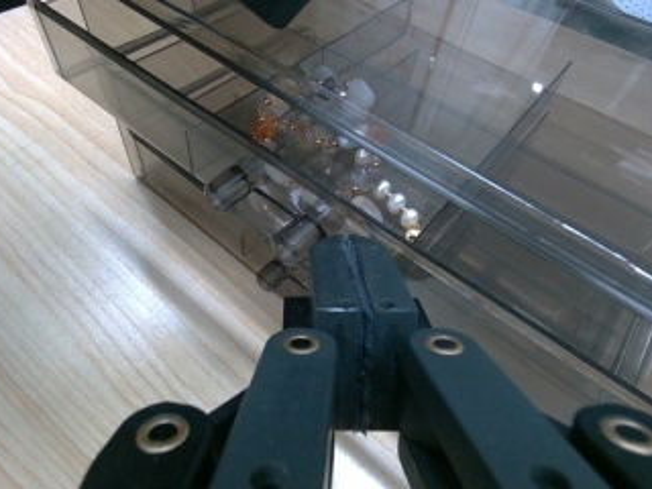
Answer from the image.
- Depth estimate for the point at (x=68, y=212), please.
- roughly 21.6 cm
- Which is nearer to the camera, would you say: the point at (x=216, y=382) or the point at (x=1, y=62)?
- the point at (x=216, y=382)
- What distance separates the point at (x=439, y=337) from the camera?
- roughly 7.2 cm
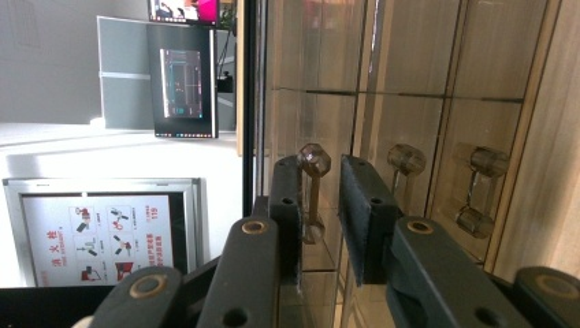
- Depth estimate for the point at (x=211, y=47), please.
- roughly 163.4 cm
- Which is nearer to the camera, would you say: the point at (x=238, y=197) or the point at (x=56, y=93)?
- the point at (x=238, y=197)
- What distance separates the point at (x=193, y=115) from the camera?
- roughly 172.3 cm
